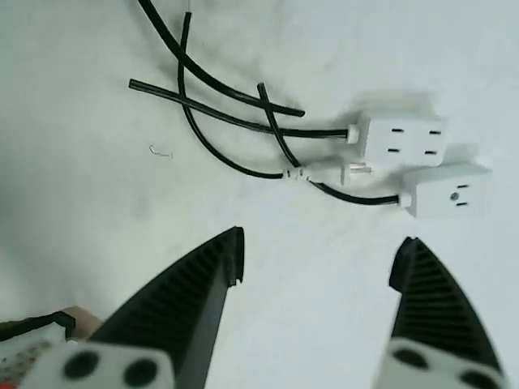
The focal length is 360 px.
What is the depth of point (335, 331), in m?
0.279
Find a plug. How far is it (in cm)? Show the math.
Pixel: (448, 190)
Opposite edges: (400, 194), (486, 188)
Size in the image = √((486 − 400)² + (194 − 188)²) = 86 px
Actual size ≈ 5.3 cm
Distance from the camera = focal length × actual size ÷ size in the image = 360 × 5.3 ÷ 86 = 22.2 cm
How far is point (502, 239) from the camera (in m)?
0.259
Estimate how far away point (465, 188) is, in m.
0.224
